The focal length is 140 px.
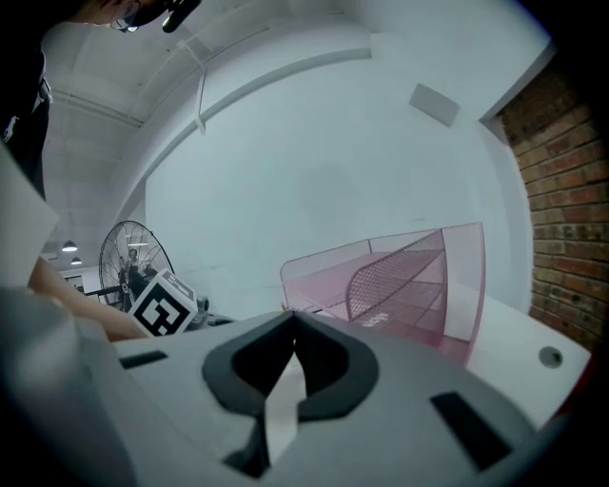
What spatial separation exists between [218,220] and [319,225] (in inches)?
21.67

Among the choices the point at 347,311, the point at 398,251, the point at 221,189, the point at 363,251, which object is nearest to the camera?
the point at 347,311

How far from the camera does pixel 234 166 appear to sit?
0.68m

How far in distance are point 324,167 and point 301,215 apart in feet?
0.75

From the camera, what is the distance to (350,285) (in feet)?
0.39

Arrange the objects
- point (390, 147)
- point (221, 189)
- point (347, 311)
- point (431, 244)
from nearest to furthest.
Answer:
point (347, 311), point (431, 244), point (390, 147), point (221, 189)

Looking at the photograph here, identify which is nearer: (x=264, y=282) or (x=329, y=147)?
(x=329, y=147)

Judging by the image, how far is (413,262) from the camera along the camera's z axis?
0.17 meters

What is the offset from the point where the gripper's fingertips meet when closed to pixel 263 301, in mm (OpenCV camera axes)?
(-179, 235, 571)

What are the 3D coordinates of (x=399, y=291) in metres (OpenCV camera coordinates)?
(0.126, 0.061, 0.156)

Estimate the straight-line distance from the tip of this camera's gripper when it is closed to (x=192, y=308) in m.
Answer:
0.11

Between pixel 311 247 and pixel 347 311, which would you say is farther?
pixel 311 247

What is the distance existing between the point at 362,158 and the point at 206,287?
1.08m

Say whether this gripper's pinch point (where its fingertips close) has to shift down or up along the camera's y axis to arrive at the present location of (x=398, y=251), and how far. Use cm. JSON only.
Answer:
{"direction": "up", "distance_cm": 4.4}

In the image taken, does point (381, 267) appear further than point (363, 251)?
No

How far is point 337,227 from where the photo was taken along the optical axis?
56.1cm

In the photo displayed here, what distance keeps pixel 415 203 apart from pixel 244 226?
0.77 meters

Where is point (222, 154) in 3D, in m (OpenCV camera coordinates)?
(-0.455, -0.522, 0.698)

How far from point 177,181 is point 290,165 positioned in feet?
3.00

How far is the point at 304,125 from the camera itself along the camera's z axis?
0.57 m

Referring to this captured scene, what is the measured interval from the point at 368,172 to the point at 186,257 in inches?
46.01

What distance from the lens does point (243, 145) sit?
657 mm

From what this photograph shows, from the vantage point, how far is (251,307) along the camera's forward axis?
70.1 centimetres

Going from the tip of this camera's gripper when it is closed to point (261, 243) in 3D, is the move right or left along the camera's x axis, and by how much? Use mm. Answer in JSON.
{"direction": "left", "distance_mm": 176}

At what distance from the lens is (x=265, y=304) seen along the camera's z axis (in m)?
0.68

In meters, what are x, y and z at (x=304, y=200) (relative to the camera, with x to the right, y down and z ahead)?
(0.020, -0.184, 0.590)

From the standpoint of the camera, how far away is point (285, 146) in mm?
596
